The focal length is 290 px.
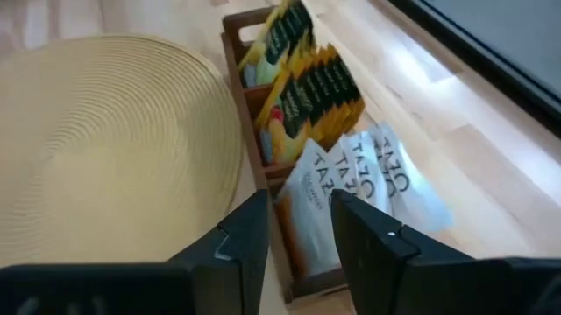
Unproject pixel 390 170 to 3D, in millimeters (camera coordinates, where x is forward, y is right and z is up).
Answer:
(150, 59, -6)

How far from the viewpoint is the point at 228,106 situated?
287 mm

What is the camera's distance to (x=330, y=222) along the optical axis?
0.15 m

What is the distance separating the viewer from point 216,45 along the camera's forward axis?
34.1cm

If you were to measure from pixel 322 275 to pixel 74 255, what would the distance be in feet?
0.63

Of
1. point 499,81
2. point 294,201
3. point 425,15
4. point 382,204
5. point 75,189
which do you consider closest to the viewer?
point 382,204

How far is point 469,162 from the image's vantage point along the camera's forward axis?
9.40 inches

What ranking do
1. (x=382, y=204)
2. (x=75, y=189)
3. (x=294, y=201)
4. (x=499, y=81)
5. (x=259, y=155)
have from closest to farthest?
(x=382, y=204) < (x=294, y=201) < (x=259, y=155) < (x=75, y=189) < (x=499, y=81)

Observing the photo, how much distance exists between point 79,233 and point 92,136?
97mm

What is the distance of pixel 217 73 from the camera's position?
1.025ft

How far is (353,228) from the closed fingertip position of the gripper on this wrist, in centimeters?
2.6

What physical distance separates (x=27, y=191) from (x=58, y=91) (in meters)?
0.12

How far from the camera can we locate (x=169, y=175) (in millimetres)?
248

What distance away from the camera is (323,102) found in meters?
0.19

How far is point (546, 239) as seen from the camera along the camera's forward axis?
0.20m

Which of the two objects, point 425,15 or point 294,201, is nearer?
point 294,201

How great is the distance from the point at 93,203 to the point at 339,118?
211mm

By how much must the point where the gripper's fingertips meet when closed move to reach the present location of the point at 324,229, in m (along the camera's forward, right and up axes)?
(0.042, 0.014, -0.019)

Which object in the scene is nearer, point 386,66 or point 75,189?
point 75,189

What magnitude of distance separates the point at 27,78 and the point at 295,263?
373mm

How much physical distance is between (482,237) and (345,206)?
17.6 cm

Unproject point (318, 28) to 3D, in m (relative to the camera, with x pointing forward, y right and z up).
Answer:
(0.346, 0.048, 0.158)

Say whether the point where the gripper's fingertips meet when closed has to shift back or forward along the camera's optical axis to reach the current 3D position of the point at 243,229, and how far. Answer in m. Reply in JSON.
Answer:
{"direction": "back", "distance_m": 0.037}

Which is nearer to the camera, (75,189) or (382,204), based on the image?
(382,204)

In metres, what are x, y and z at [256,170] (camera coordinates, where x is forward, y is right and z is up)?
(0.202, -0.016, -0.008)

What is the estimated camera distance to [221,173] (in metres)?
0.25

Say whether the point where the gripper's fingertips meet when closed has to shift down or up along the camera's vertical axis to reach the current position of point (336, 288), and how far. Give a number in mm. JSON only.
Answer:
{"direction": "down", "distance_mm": 47}
